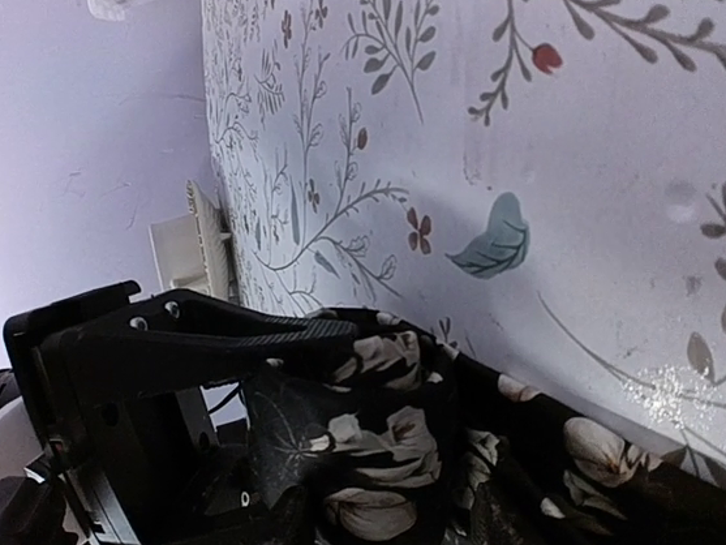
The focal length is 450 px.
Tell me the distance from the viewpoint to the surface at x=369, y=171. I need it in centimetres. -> 13.2 cm or so.
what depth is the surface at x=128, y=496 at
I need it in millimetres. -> About 108 mm from the camera.
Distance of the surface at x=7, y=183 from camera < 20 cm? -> no
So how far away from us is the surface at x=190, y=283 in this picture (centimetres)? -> Its depth is about 47.5 cm.
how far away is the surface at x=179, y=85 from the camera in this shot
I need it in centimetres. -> I'd say 54.9 cm.
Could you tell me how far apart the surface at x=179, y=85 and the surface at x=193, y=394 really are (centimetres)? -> approx 53.1 cm
